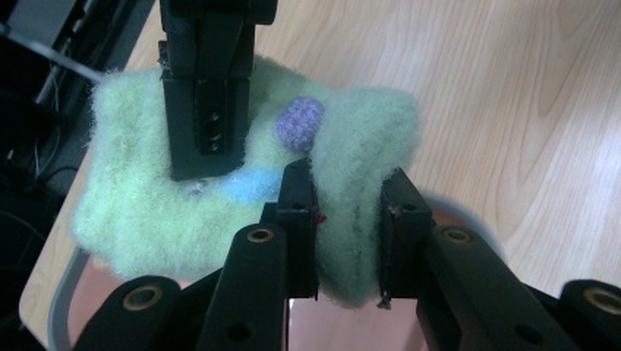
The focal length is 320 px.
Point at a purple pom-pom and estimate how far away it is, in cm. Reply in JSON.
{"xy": [298, 123], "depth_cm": 9.3}
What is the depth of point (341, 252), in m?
0.08
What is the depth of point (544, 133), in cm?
21.3
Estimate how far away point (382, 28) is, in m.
0.28
